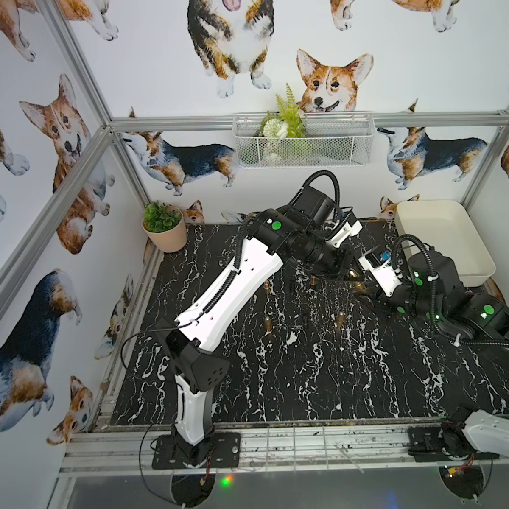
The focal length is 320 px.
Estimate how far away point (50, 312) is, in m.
0.71
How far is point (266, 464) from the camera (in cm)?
73.5
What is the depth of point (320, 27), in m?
0.79
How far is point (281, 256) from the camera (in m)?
0.51
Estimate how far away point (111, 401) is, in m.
0.85
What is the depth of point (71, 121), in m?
0.80
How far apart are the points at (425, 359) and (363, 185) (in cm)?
61.1
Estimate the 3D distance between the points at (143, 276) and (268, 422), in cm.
68.1
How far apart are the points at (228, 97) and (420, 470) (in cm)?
107.3
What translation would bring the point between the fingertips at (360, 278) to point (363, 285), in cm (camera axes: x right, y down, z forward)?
0.8, 1.7, 0.3
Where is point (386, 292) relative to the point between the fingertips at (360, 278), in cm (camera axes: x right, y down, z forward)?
3.3, 2.0, -7.9
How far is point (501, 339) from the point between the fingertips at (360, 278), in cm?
28.3
